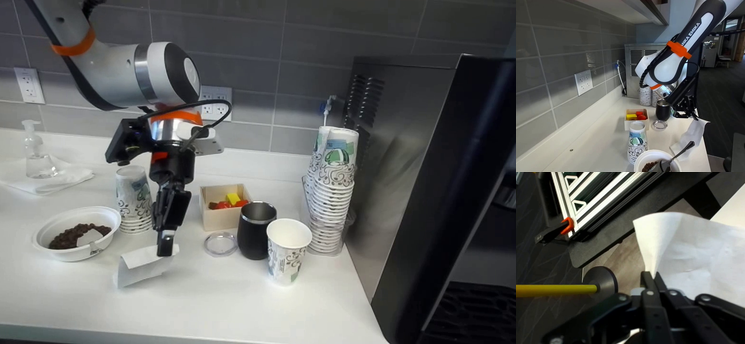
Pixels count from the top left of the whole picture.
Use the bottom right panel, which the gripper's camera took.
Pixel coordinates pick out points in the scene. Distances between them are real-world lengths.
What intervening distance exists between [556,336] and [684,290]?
0.421ft

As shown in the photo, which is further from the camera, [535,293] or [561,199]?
[535,293]

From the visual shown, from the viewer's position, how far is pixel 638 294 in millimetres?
137

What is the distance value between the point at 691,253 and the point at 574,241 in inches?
13.95

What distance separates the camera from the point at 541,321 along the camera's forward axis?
1.942 metres

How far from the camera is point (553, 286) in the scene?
1195mm

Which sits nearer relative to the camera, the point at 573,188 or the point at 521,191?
the point at 573,188

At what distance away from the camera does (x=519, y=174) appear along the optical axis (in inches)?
99.62

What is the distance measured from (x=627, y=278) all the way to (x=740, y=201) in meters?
1.116

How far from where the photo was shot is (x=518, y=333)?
2.192 meters

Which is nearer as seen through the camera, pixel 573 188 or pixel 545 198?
pixel 573 188

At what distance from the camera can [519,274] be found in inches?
89.88

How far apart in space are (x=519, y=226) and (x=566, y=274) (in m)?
1.180

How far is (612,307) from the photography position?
0.109 meters

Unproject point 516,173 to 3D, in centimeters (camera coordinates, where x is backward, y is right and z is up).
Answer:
(-255.1, -152.3, 113.4)

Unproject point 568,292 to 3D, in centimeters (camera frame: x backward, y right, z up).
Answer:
(-128.0, -41.6, -23.0)

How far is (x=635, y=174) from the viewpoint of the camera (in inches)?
13.96

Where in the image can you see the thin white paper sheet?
(709,256)
